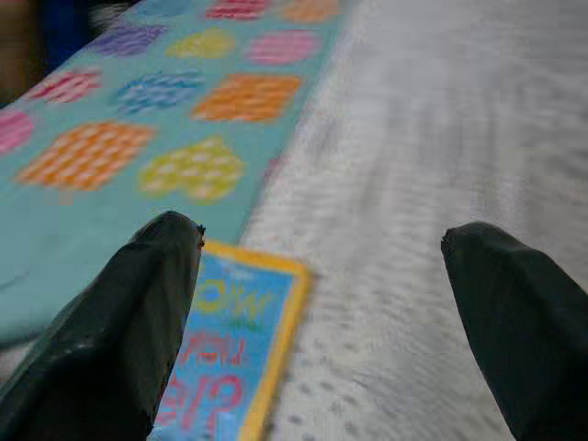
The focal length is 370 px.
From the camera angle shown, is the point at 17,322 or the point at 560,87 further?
the point at 560,87

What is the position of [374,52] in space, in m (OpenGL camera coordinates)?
(0.133, 0.271, -0.613)

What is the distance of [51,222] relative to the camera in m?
0.402

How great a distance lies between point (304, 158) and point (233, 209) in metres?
0.109

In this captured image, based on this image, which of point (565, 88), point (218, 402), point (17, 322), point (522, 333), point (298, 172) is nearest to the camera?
point (522, 333)

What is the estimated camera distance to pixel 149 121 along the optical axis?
530 mm

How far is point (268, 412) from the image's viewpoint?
0.837 ft

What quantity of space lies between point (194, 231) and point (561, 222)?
37.6cm

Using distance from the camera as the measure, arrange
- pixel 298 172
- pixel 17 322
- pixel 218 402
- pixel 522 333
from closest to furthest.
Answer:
1. pixel 522 333
2. pixel 218 402
3. pixel 17 322
4. pixel 298 172

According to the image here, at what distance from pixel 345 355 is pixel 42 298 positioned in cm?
26.1

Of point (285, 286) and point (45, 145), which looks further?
point (45, 145)

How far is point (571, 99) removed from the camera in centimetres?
48.1

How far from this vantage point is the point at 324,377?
0.896 ft

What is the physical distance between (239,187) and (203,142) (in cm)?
10.8

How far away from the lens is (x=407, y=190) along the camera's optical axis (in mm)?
394

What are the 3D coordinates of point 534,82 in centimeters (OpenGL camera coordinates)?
(33.3, 18.7, -51.5)

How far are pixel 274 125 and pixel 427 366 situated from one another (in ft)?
1.131

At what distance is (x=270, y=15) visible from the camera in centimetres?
76.2

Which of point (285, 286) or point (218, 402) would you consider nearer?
point (218, 402)

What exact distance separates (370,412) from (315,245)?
150mm

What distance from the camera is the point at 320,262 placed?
34.1 centimetres

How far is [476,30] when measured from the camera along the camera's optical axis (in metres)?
0.637

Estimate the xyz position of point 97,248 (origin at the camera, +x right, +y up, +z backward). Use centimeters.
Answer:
(-18.9, -3.0, -36.2)
